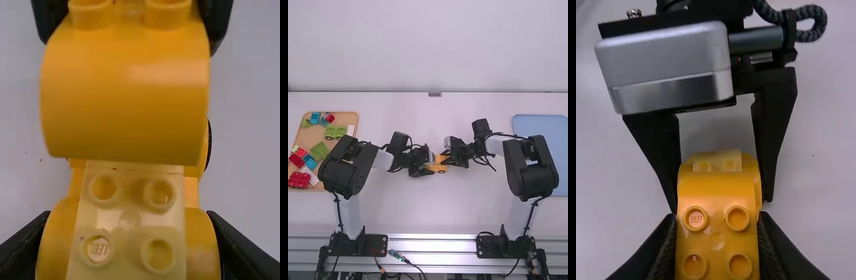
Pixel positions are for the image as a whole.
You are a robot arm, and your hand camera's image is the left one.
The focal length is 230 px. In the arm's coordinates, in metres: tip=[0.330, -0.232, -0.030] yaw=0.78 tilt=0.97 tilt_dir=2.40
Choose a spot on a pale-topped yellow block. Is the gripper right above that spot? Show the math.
Pale-topped yellow block: pixel (127, 220)
Spot straight below the gripper: (125, 224)
Gap right in the image ~ 0.003 m
Gap up in the image ~ -0.004 m
Image right, in the arm's axes = (cos(yaw), sin(yaw)) = (cos(0.78), sin(0.78)) = (0.711, 0.703)
Image up, in the arm's axes = (-sin(yaw), cos(yaw)) = (-0.703, 0.711)
Move = gap right * image right + gap up * image up = 0.003 * (0.711, 0.703) + (-0.004) * (-0.703, 0.711) = (0.005, -0.001) m
Goal = tip + move = (0.330, -0.232) + (0.005, -0.001) = (0.335, -0.233) m
Length of the move = sqrt(0.005**2 + (-0.001)**2) = 0.005 m
Lined up (within 0.02 m)? 0.005 < 0.02, so yes
